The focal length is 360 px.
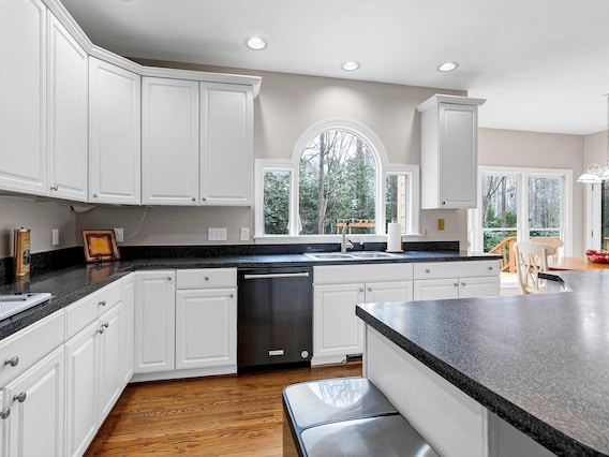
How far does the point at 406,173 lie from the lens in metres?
3.88

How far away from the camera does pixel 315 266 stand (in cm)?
294

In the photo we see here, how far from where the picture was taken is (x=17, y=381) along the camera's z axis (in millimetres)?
1215

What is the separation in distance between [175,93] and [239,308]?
71.6 inches

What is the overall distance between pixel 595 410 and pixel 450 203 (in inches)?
130

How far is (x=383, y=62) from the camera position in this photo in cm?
332

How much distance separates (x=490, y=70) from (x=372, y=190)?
161 centimetres

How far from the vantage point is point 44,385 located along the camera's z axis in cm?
139

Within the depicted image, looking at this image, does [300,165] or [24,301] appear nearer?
[24,301]

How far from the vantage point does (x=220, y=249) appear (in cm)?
334

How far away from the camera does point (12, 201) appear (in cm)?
218

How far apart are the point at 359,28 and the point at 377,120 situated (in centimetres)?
116

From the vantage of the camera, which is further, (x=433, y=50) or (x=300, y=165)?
(x=300, y=165)

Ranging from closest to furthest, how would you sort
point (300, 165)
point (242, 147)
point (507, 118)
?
point (242, 147) < point (300, 165) < point (507, 118)

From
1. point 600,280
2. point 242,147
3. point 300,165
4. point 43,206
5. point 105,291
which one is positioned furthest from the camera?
point 300,165

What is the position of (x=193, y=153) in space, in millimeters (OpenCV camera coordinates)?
(-920, -618, 2975)

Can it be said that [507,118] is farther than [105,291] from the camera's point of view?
Yes

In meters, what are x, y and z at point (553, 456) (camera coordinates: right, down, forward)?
(0.46, 0.42, 0.65)

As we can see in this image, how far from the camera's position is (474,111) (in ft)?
12.0

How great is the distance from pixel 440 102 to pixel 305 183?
1571 millimetres

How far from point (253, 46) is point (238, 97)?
43 cm

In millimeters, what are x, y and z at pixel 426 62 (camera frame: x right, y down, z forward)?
(1131, -1538, 3315)

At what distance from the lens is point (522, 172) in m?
5.53
